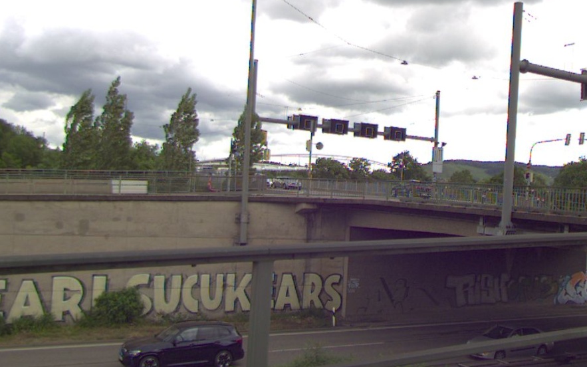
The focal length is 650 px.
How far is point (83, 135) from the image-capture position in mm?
42701

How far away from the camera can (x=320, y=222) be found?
3807 centimetres

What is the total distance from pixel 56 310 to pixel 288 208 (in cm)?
1283

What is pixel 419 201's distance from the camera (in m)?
29.9

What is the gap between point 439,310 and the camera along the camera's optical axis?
39795 mm

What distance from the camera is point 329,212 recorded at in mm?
38314

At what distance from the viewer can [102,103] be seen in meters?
49.9

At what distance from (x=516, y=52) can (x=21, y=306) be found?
2444 cm

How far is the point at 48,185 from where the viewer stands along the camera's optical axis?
38.1 metres

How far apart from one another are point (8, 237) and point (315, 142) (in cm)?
1605

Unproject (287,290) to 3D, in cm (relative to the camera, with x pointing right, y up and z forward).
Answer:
(-29, -579, 3716)

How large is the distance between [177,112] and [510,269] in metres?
25.5

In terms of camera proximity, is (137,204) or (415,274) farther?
(415,274)

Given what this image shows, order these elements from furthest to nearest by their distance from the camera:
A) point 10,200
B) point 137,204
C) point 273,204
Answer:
point 273,204 > point 137,204 > point 10,200

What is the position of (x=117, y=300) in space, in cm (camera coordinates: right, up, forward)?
(-846, -546, 3259)

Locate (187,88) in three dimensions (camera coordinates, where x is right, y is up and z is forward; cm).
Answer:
(-735, 641, 4694)

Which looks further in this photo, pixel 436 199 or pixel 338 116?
pixel 338 116

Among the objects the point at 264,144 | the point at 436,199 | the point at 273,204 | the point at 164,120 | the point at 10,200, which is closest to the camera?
the point at 436,199

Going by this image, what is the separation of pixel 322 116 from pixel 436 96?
1274cm

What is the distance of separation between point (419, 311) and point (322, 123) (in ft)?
76.3

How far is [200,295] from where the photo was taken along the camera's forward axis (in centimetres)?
3507

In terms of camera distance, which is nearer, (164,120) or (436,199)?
(436,199)

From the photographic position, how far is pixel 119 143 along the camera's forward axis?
49155 millimetres
